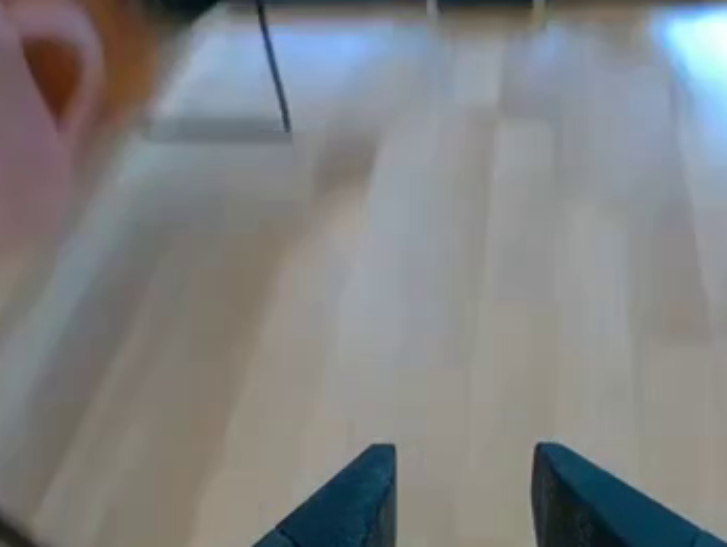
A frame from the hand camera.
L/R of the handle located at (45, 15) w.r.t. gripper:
Left.
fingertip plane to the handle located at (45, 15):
236 mm.
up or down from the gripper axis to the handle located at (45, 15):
Up.
